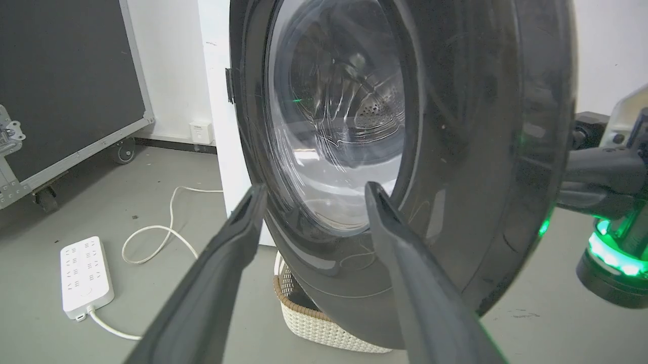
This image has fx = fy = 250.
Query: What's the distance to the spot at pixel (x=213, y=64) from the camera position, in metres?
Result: around 0.465 m
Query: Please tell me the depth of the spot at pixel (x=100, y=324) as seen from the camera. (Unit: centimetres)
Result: around 52.0 cm
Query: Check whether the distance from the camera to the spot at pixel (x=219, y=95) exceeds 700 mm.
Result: no
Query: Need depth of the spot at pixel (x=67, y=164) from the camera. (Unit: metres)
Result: around 0.799 m
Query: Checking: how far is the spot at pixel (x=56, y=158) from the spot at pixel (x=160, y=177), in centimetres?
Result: around 33.3 cm
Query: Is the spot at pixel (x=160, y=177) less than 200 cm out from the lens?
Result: yes
